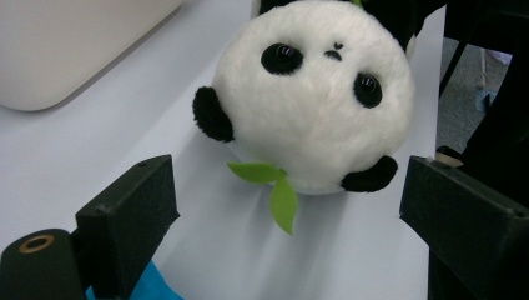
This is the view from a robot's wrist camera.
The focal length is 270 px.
the green felt leaf seen at x=283, y=199 len:
28 millimetres.
the green felt leaf seen at x=283, y=199 width estimate:
16 millimetres.
the white fur seen at x=306, y=129 distance from the green felt leaf seen at x=283, y=199:
45 millimetres.
